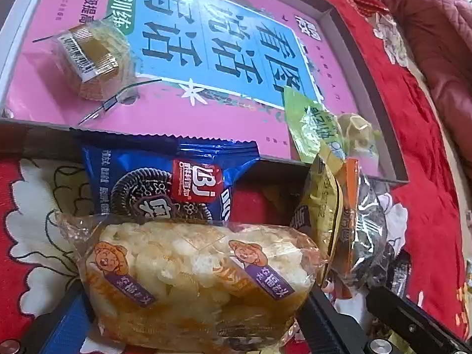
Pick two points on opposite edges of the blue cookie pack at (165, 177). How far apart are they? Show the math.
Real span ≈ 5.5 cm
Edges: (88, 173), (235, 182)
Apparent span = √((235 - 88)² + (182 - 173)²) = 147 px
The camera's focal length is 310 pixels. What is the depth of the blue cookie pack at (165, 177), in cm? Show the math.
Distance from the camera = focal length · real span / apparent span = 310 · 5.5 / 147 = 11.6 cm
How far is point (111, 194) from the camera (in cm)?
10.7
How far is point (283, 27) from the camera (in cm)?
25.5
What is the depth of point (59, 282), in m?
0.114
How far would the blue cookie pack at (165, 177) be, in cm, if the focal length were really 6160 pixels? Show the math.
Distance from the camera = focal length · real span / apparent span = 6160 · 5.5 / 147 = 230.5 cm
